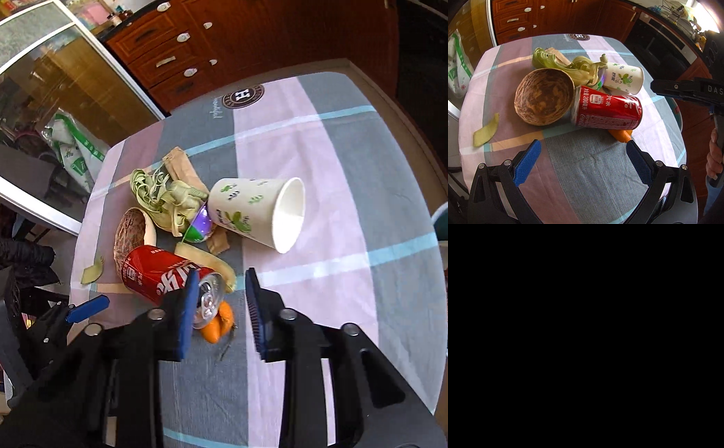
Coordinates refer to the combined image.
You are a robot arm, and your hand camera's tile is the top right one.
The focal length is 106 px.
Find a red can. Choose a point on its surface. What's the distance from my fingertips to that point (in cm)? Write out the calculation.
Where the fingertips would meet: at (582, 139), depth ≈ 13.1 cm
Red can: at (607, 110), depth ≈ 12.1 cm
Ahead = object depth − fingertip depth = 12.1 − 13.1 = -1.0 cm
Right of the fingertips ≈ 2.9 cm
Down from the fingertips ≈ -3.7 cm
Total distance = √(ahead² + right² + down²) = √((-1.0)² + 2.9² + (-3.7)²) = 4.8 cm
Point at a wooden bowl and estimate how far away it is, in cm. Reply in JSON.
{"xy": [544, 97], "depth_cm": 18.5}
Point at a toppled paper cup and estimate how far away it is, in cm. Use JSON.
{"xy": [624, 80], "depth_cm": 19.3}
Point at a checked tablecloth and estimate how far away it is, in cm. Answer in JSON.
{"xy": [594, 172], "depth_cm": 15.0}
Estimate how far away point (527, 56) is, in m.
0.230
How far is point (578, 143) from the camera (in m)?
0.166
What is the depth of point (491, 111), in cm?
15.1
